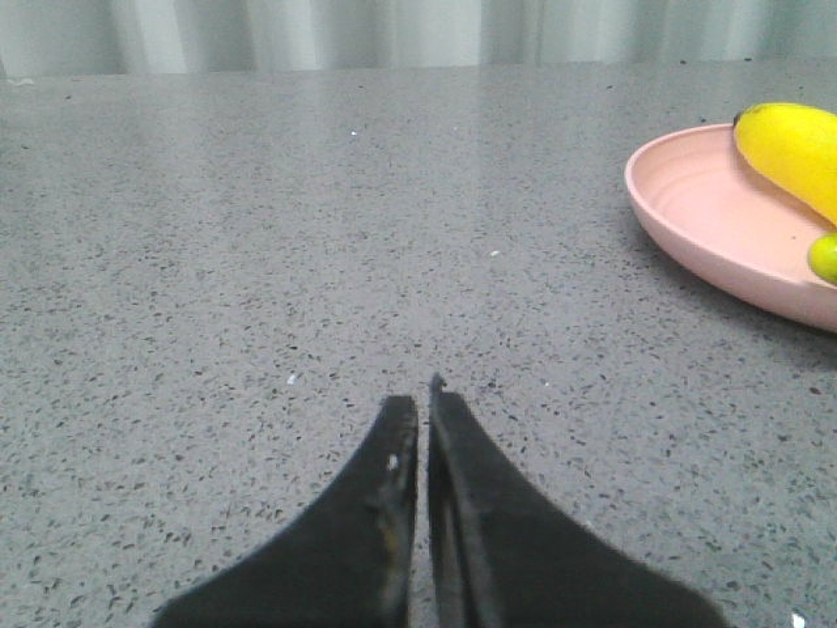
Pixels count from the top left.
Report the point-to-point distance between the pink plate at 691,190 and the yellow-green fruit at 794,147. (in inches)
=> Approximately 2 inches.
